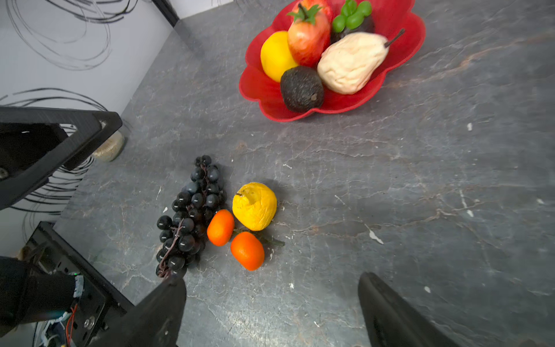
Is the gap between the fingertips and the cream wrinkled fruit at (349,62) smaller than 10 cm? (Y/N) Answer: N
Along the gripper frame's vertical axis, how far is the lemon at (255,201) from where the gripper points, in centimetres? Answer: It's 4.2 cm down.
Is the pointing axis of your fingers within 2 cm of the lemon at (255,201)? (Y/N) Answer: N
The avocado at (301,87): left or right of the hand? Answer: Going by the photo, right.
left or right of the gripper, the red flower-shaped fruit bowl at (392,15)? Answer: I'm going with right.
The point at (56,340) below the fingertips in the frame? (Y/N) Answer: Y.
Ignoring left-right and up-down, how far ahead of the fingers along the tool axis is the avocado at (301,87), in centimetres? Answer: Roughly 20.3 cm.
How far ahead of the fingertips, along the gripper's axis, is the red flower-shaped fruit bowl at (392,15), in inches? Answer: About 10.4 in along the axis.
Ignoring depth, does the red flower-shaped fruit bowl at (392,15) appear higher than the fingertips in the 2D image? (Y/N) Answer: Y.
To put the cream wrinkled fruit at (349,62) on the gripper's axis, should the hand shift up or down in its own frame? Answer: Shift up.
